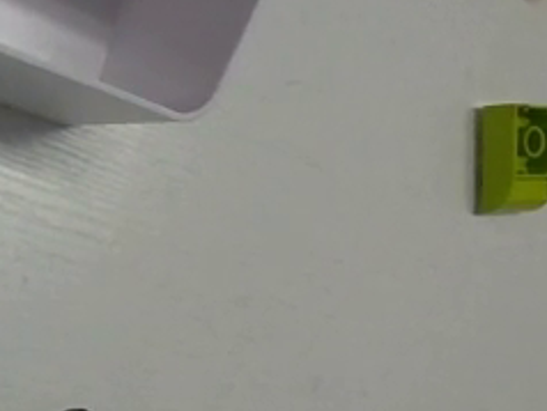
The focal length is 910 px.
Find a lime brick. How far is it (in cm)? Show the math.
Position in the image: (515, 154)
Opposite edges: (517, 104), (517, 212)
Apparent size = 212 - 104 = 108 px
Actual size ≈ 4.7 cm
Distance from the camera = focal length * actual size / apparent size = 910 * 4.7 / 108 = 39.6 cm
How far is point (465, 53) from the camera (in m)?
0.394
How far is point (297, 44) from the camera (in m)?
0.336
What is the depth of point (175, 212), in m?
0.312
